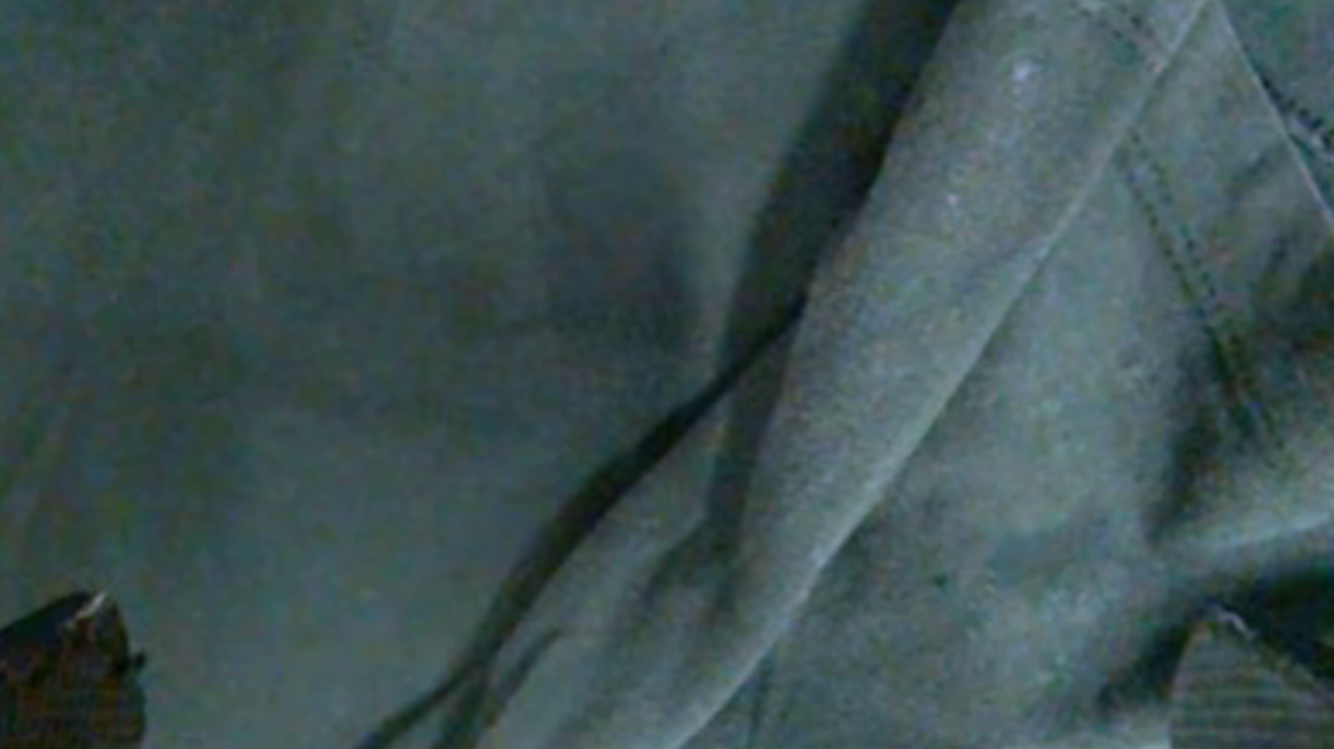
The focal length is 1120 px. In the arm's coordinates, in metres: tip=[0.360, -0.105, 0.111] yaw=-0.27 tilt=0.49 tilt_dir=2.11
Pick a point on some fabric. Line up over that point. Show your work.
Fabric: at (679, 180)
Where the gripper would land: (875, 404)
Gap right in the image: about -0.042 m
Gap up in the image: about 0.036 m
Image right, in the arm's axes = (cos(yaw), sin(yaw)) = (cos(-0.27), sin(-0.27)) = (0.964, -0.267)
Image up, in the arm's axes = (-sin(yaw), cos(yaw)) = (0.267, 0.964)
Move = gap right * image right + gap up * image up = -0.042 * (0.964, -0.267) + 0.036 * (0.267, 0.964) = (-0.031, 0.046) m
New position = tip + move = (0.360, -0.105) + (-0.031, 0.046) = (0.329, -0.059) m
Length of the move = sqrt((-0.031)^2 + 0.046^2) = 0.055 m
Lined up before moving (within 0.02 m)? 0.055 >= 0.02, so no
